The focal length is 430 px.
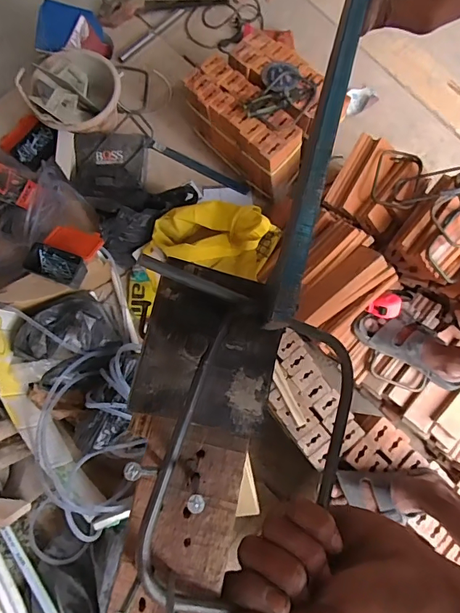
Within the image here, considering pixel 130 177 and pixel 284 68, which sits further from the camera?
pixel 130 177

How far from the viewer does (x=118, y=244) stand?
1.17 m

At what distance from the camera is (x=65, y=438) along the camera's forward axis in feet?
3.35

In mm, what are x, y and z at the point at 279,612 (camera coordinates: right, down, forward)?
(25, 155, 226)

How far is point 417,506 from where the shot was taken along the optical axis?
81.5cm

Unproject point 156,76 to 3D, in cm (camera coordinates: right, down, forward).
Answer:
(-23.8, -74.9, 135.2)

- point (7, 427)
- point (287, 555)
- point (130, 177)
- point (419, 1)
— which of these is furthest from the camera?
point (130, 177)

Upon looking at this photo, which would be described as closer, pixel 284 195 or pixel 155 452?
pixel 155 452

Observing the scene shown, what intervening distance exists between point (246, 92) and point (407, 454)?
95.2 cm

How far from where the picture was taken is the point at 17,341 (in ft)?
3.34

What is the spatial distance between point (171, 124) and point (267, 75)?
0.35 meters

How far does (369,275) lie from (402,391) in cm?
27.7

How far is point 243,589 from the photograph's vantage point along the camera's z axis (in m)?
0.24

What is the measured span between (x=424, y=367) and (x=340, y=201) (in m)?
0.43

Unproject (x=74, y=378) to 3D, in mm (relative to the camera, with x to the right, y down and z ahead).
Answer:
(-374, 171, 1028)

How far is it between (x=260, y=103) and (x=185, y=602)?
1.10 m

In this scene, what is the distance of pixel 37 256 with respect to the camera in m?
1.05

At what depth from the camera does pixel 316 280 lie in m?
0.97

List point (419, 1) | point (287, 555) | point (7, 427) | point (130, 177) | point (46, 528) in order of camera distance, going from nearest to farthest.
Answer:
point (287, 555) < point (419, 1) < point (7, 427) < point (46, 528) < point (130, 177)

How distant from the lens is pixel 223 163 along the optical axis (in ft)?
4.20

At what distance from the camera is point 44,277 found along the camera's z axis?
103.1 cm

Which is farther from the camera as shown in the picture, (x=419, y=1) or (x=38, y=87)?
(x=38, y=87)

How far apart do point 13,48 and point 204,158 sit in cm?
84.7
